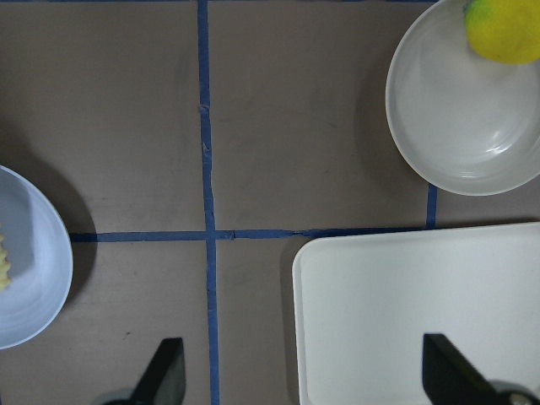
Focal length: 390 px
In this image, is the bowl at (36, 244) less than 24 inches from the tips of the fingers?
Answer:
Yes.
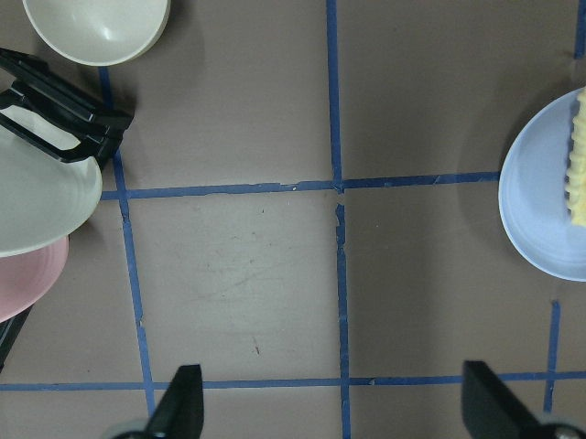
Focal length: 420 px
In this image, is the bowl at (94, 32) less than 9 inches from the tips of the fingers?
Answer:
No.
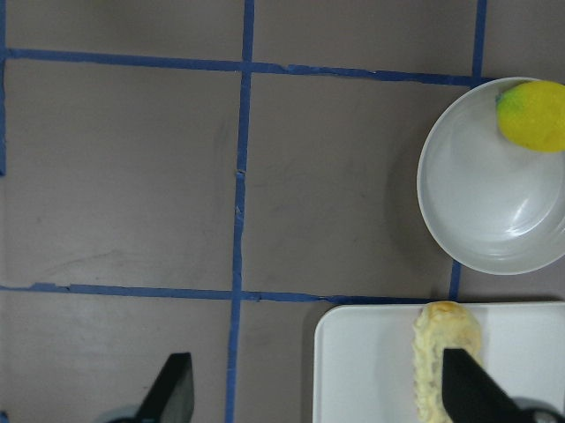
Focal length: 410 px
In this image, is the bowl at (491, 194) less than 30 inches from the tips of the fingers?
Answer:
Yes.
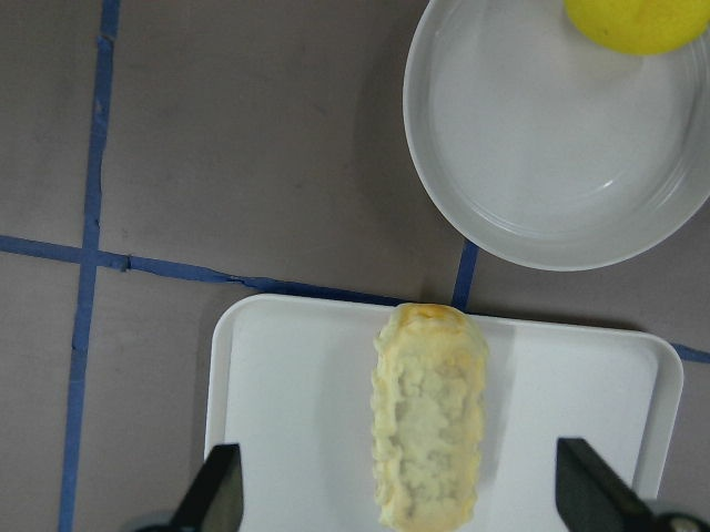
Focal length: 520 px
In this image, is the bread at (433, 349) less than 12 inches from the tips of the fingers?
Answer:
Yes.
